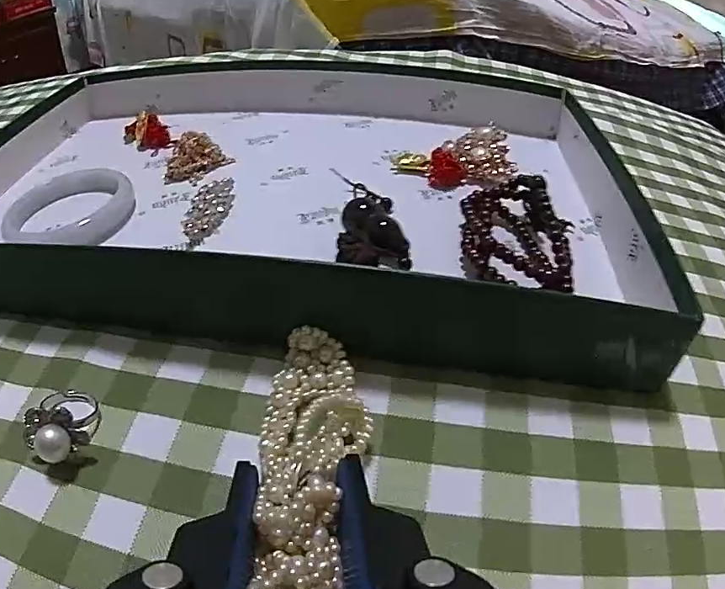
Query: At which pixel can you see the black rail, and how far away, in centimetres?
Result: black rail not visible
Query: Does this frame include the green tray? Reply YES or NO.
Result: YES
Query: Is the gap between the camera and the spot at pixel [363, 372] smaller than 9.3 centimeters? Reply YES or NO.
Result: NO
